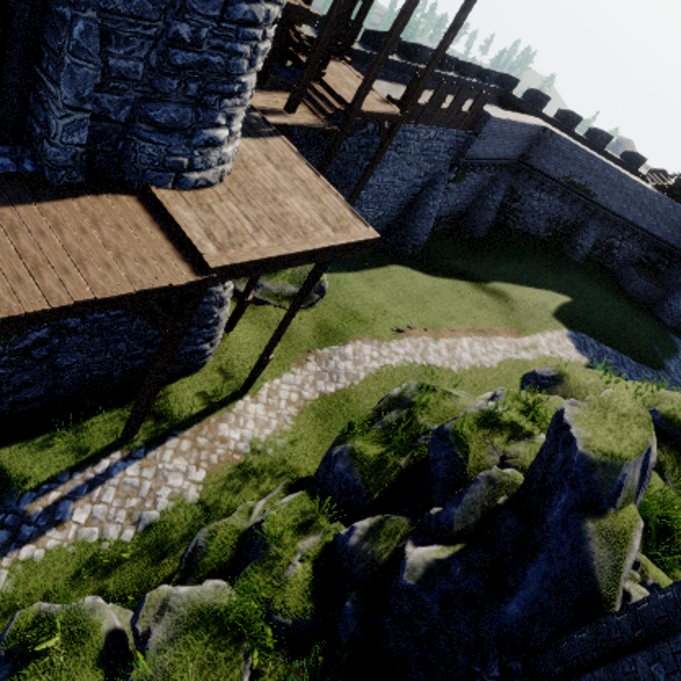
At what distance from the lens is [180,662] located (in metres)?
8.30

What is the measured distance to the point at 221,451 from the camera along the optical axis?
13.8 m

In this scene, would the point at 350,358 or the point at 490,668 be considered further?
the point at 350,358

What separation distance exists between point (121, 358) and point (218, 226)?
16.1 feet

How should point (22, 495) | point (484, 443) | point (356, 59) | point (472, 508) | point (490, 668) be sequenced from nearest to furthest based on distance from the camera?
1. point (490, 668)
2. point (472, 508)
3. point (484, 443)
4. point (22, 495)
5. point (356, 59)

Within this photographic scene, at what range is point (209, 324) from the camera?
13.9 metres

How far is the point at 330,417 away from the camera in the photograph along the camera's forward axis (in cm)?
1637

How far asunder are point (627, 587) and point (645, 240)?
1425 inches

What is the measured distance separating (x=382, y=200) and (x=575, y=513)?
66.9 feet

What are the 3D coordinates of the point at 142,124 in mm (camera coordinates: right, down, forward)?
(-3608, -3975, 9359)

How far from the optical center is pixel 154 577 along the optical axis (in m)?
11.3

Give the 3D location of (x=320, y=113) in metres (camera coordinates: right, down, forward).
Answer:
(-0.65, -7.67, 16.85)

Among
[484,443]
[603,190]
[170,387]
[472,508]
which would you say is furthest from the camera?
[603,190]

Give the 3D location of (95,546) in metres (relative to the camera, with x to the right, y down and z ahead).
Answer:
(-4.92, 4.07, 11.40)

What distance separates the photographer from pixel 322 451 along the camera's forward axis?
1523 centimetres

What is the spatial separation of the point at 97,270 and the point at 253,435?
722cm

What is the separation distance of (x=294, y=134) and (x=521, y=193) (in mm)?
23950

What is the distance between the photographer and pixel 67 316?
791cm

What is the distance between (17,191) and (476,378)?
16.9 meters

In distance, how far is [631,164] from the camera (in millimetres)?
37370

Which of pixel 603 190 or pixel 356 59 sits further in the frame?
pixel 603 190

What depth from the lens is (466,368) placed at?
21149 mm

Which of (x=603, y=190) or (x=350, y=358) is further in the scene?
(x=603, y=190)
